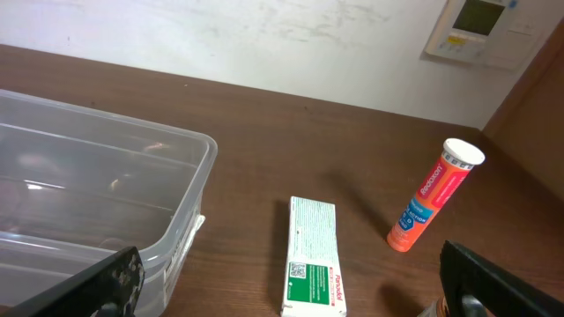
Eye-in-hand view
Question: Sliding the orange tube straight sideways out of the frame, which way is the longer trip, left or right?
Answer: left

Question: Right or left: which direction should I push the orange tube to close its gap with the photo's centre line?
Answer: left

